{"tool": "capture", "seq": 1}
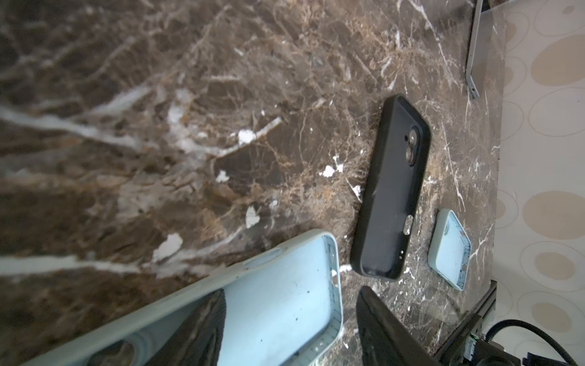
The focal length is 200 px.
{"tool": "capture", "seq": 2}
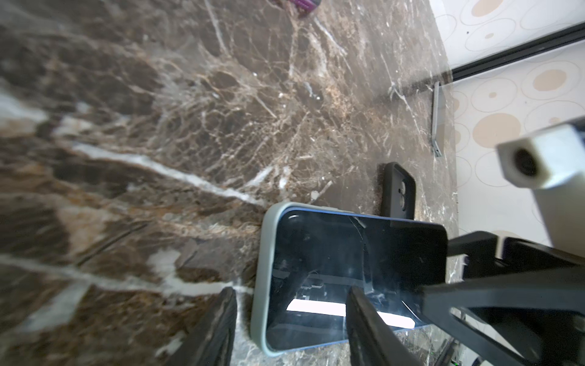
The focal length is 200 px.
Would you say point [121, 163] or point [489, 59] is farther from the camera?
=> point [489, 59]
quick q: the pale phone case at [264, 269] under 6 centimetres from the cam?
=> no
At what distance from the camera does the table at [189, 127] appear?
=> 9.2 centimetres
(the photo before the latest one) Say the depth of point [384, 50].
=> 18.0 centimetres
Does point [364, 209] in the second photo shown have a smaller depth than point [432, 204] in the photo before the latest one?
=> yes
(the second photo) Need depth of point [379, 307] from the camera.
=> 13.7 centimetres
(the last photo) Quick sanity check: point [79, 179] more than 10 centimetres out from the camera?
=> no
